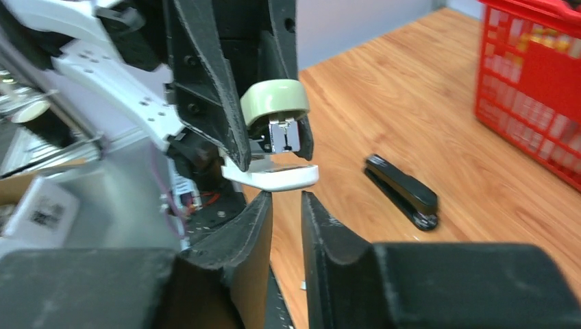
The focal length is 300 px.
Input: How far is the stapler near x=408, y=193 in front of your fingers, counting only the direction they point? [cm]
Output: 15.5 cm
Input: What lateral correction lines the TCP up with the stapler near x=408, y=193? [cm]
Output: 18.0 cm to the right
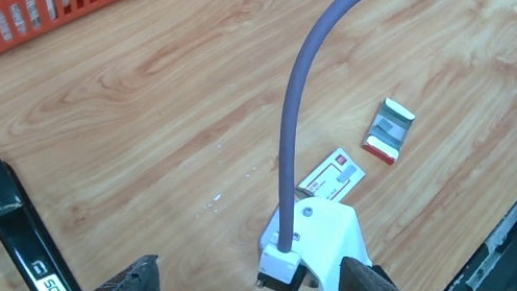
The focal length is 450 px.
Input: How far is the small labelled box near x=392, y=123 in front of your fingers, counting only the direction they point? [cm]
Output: 30.6 cm
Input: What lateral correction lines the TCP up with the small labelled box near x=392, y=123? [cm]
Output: 15.4 cm to the right
